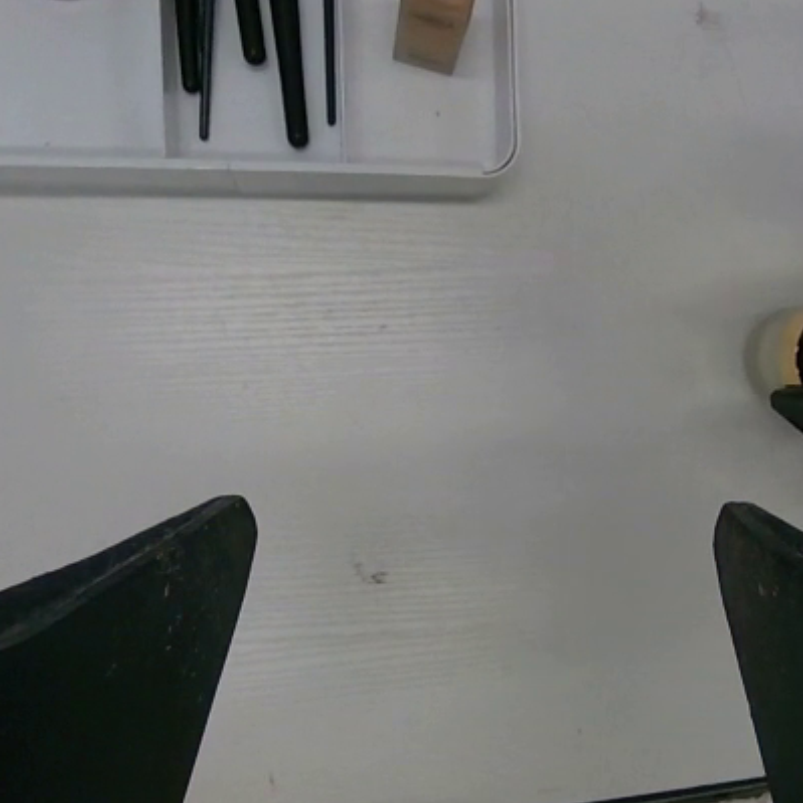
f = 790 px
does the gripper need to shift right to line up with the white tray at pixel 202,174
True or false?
false
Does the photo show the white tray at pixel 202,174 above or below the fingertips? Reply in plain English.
In the photo, the white tray at pixel 202,174 is above the fingertips.
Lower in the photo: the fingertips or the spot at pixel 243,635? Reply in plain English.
The spot at pixel 243,635 is lower in the photo.
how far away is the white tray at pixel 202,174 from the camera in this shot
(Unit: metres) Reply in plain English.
Around 0.364 m.
